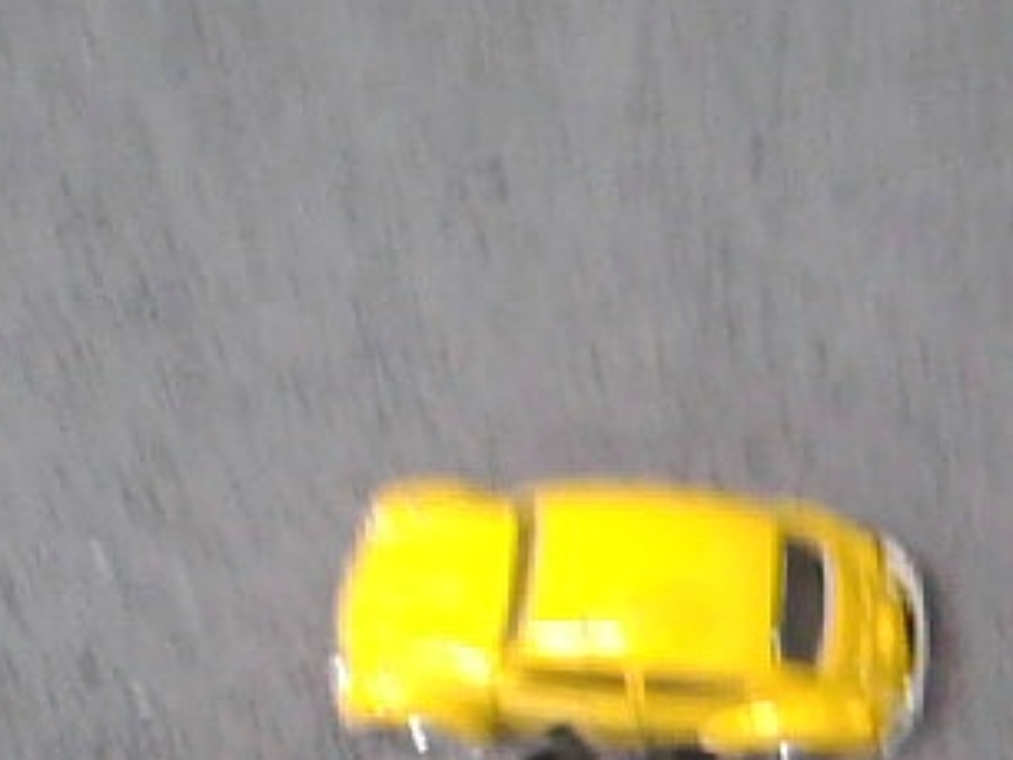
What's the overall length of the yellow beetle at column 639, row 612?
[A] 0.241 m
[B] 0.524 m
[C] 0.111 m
[C]

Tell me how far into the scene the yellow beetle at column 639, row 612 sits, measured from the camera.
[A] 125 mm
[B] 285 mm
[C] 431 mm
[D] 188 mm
[B]

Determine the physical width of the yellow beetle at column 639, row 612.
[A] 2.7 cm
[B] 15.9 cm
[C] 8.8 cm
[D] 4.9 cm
[D]

